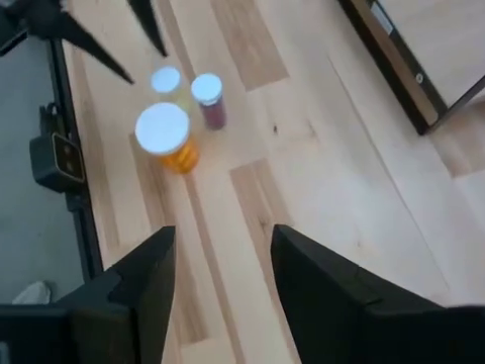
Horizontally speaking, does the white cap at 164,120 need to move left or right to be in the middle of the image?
right

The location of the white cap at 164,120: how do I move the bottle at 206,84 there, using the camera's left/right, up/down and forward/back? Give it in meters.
0.035 left; 0.032 down; 0.008 back

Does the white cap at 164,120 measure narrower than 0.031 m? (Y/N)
N

